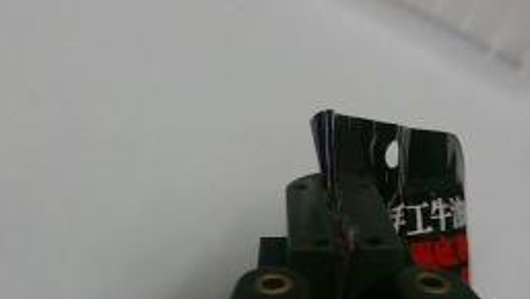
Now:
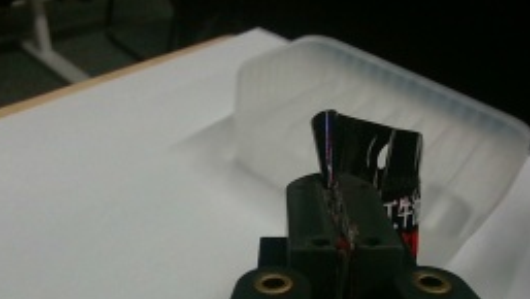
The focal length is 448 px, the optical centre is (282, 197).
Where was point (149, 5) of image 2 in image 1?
out of view
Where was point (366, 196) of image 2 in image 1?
on the gripper
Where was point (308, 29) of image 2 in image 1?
out of view
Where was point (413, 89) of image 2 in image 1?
out of view
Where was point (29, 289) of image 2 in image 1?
[136, 82]
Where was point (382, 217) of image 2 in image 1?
on the gripper
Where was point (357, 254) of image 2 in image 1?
on the gripper
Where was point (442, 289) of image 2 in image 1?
on the gripper
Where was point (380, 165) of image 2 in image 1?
moved
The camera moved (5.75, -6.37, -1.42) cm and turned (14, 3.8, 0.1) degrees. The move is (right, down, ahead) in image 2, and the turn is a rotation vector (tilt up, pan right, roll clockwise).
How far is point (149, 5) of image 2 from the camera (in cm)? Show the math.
In image 1: out of view, so can't triangulate
Depth ≈ 222.1 cm
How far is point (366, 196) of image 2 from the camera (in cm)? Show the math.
In image 1: it moves with the camera, so can't triangulate
Depth ≈ 9.8 cm
